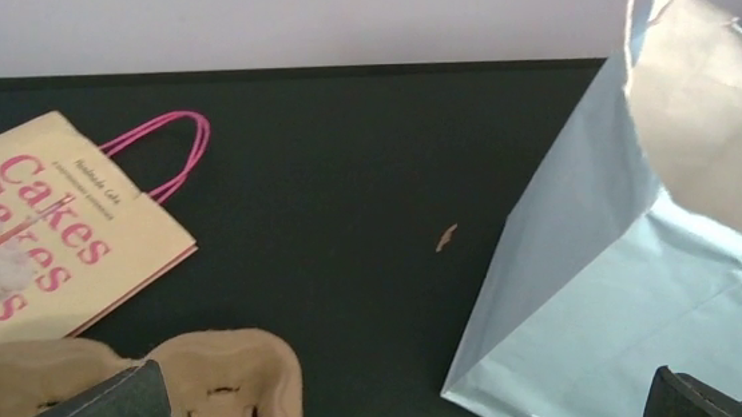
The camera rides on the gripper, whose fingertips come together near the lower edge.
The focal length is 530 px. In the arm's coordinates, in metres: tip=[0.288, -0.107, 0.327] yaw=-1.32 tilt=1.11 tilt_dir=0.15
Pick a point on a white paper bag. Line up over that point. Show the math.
White paper bag: at (666, 241)
Where the gripper would land: below the picture
Error right in the picture ≈ 0.127 m
Error up in the picture ≈ 0.098 m
Picture right, in the arm's axes = (cos(yaw), sin(yaw)) = (cos(-1.32), sin(-1.32)) = (0.248, -0.969)
Picture up, in the arm's axes = (-sin(yaw), cos(yaw)) = (0.969, 0.248)
Move = error right × picture right + error up × picture up = 0.127 × (0.248, -0.969) + 0.098 × (0.969, 0.248) = (0.126, -0.099) m
New position = tip + move = (0.288, -0.107) + (0.126, -0.099) = (0.414, -0.206) m
Length of the move = √(0.126² + (-0.099)²) = 0.160 m
Lined up before the move (within 0.02 m)? 0.160 ≥ 0.02, so no
